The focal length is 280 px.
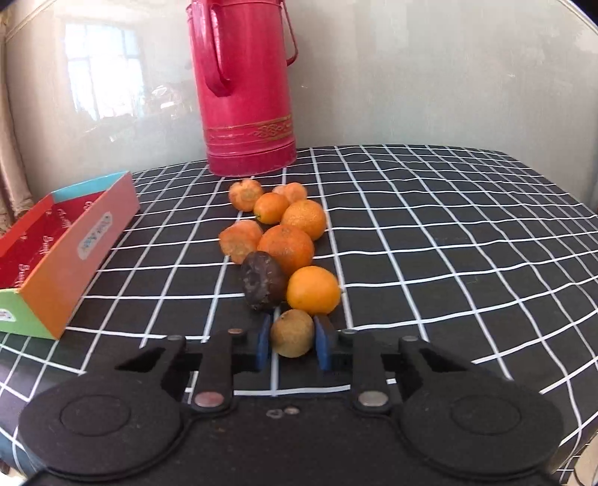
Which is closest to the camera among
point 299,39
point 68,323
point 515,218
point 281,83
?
point 68,323

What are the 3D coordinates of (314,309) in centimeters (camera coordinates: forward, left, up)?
(15.9, -1.3, -3.2)

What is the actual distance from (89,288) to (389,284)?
26.2cm

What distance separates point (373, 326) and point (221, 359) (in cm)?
11.3

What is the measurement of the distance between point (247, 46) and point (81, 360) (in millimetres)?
384

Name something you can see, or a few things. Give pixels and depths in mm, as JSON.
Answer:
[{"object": "shallow colourful box", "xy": [80, 239], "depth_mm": 205}, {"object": "small tan fruit", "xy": [292, 333], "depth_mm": 130}, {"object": "tall red thermos", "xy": [245, 86], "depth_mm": 318}, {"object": "dark brown fruit", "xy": [261, 285], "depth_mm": 164}]

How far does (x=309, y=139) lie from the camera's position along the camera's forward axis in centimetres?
49.4

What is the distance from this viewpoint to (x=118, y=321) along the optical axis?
0.178 m

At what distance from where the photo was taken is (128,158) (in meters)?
0.498

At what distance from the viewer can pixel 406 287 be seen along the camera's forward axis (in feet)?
0.611

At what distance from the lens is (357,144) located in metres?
0.501

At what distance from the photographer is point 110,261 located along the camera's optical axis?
244mm

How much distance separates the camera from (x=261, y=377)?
0.141 m

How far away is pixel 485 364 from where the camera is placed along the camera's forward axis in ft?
0.410

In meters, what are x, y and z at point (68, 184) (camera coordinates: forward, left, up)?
(0.513, 0.562, 0.174)

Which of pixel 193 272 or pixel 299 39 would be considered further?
pixel 299 39

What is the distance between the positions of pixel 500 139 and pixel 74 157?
1005 mm

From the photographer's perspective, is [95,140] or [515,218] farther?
[95,140]
